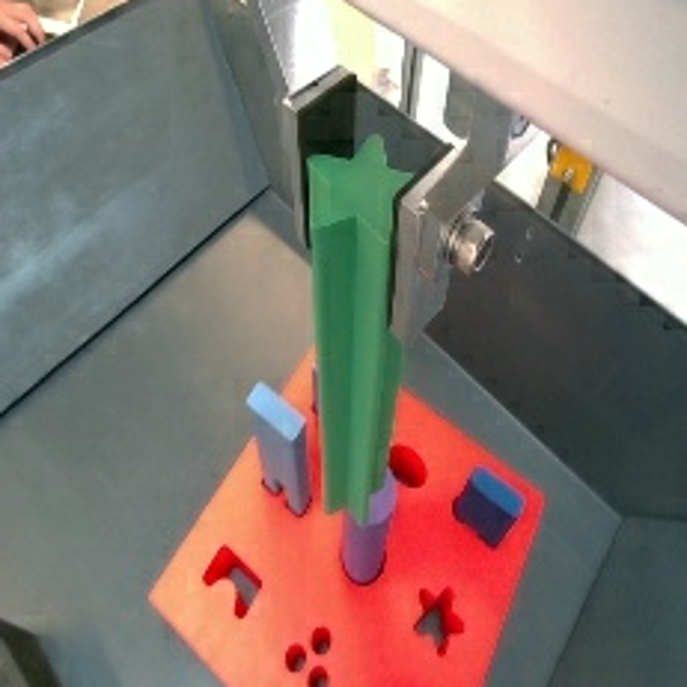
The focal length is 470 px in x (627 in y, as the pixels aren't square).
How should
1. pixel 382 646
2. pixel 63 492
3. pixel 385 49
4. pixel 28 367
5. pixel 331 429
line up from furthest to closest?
pixel 385 49, pixel 28 367, pixel 63 492, pixel 382 646, pixel 331 429

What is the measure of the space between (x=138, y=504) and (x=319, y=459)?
177 mm

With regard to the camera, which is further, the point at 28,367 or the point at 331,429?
the point at 28,367

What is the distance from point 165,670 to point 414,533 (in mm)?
219

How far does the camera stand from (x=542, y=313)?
410 mm

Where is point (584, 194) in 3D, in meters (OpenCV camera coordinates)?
(0.222, -0.103, 0.425)

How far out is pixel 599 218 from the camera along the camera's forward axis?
1.670ft

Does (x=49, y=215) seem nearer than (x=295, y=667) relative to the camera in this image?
No

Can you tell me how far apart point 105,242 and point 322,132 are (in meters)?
0.459

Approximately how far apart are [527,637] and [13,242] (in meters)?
0.563

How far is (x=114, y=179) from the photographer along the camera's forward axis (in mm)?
516

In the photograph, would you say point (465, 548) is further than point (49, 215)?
No

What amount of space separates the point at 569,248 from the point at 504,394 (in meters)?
0.138

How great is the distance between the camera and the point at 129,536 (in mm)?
416

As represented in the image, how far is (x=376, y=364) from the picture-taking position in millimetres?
154

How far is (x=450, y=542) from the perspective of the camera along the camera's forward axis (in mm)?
370

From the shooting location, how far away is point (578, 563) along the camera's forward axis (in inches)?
16.23

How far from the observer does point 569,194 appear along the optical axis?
428 mm

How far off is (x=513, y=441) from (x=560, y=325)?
0.106 metres

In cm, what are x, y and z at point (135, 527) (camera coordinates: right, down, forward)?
(-19.0, 12.6, 42.0)

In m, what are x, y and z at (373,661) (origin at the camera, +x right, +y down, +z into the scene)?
(0.022, 0.173, 0.332)

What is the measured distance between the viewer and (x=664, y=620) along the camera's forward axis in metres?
0.346

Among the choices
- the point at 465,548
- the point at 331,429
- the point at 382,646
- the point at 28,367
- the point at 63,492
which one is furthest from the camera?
the point at 28,367
